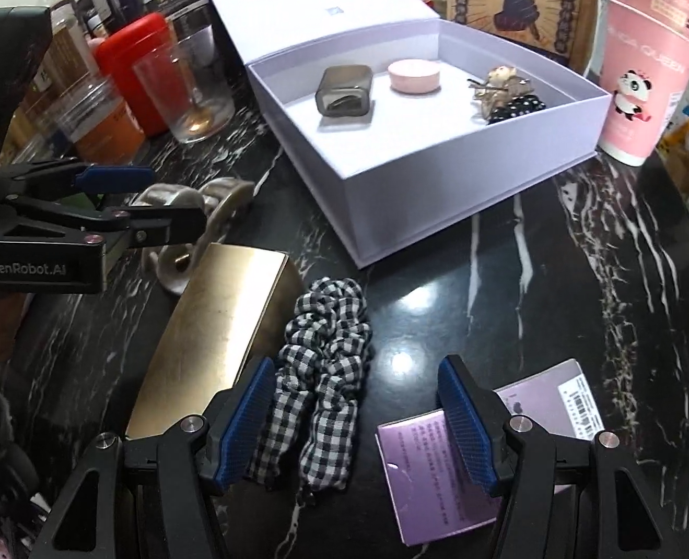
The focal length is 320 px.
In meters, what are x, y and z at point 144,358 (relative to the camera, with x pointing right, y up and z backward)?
(-0.120, -0.048, -0.161)

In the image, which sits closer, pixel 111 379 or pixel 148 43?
pixel 111 379

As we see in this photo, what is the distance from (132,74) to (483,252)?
391 millimetres

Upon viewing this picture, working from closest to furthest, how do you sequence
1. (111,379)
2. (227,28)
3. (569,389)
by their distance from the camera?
1. (569,389)
2. (111,379)
3. (227,28)

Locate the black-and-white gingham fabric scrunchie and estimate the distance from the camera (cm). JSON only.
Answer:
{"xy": [321, 377], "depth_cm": 12.0}

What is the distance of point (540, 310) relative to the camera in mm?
137

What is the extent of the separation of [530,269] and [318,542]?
0.17m

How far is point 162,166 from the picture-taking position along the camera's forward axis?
27.7 cm

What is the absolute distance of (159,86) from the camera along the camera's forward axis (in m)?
0.22

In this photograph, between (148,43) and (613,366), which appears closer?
(613,366)

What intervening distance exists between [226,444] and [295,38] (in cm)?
32.6

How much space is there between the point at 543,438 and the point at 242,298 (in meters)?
0.12

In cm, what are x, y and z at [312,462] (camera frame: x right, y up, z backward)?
(-1.2, -6.9, -10.7)

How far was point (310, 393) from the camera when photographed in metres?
0.12

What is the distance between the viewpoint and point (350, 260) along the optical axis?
0.17m

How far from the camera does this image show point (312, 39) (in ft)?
0.81

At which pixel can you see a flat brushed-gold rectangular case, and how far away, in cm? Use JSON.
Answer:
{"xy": [217, 335], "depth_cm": 11.8}

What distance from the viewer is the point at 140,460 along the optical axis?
6.3 cm

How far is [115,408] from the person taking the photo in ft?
0.48

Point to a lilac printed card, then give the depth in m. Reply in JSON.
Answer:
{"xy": [436, 482], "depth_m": 0.096}
